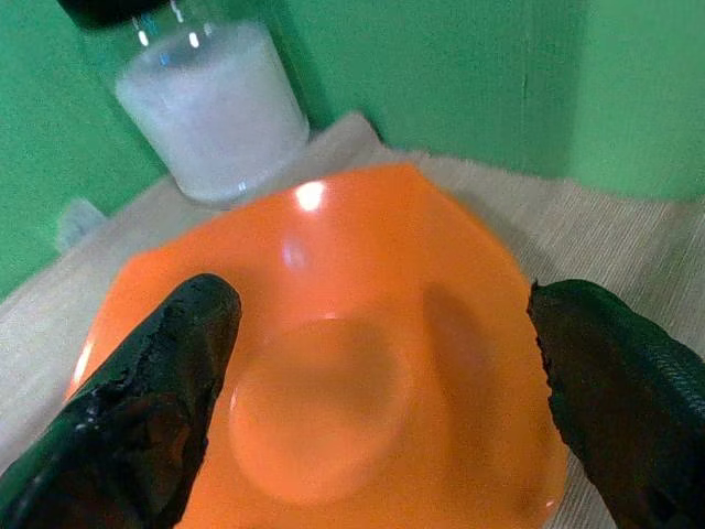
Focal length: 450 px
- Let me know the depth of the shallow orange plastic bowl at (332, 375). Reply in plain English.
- 20.8 cm or so.
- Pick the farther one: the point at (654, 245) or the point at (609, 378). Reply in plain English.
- The point at (654, 245), I'd say.
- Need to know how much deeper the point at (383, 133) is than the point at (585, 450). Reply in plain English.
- My estimate is 22.2 cm.
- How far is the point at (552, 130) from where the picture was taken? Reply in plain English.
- I'd estimate 21.8 cm.
